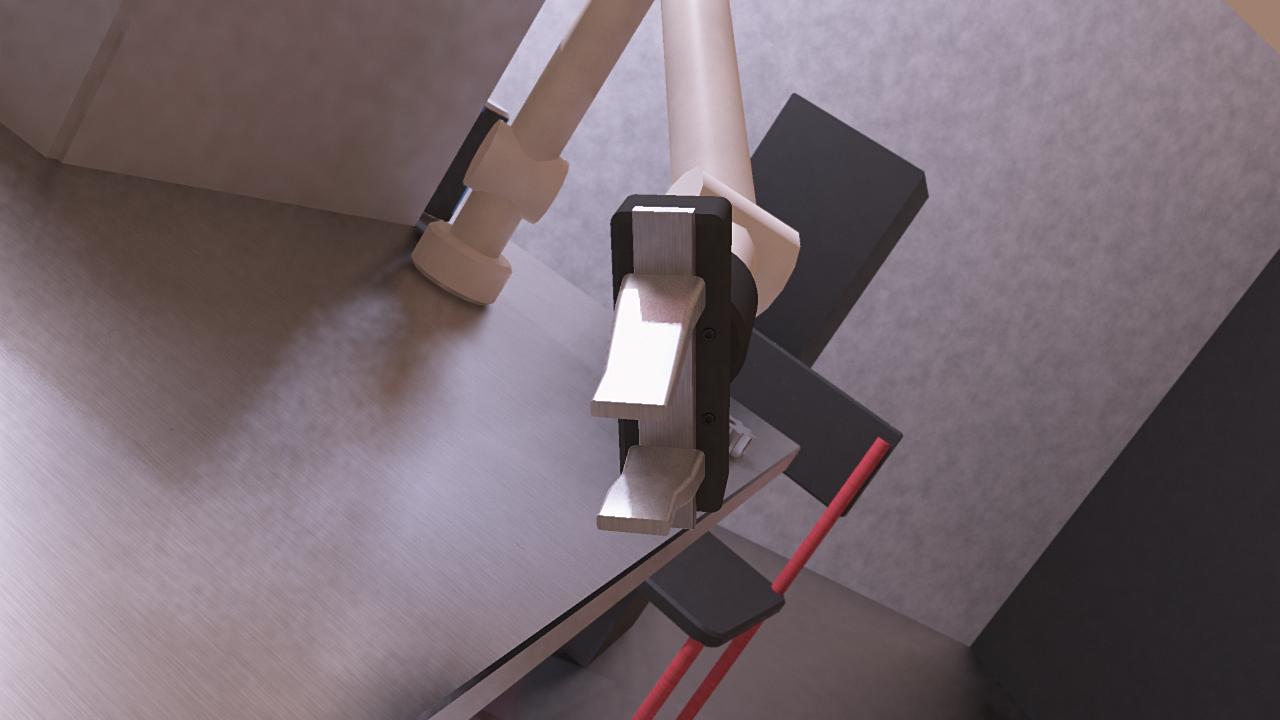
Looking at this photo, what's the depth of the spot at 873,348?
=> Approximately 359.2 centimetres.
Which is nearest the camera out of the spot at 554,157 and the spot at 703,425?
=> The spot at 703,425.
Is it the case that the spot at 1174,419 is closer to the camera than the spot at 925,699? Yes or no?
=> No.
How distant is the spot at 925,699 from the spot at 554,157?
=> Approximately 306.5 centimetres.
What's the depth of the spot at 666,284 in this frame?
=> Approximately 33.5 centimetres.
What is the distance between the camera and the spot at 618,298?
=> Approximately 33.0 centimetres.
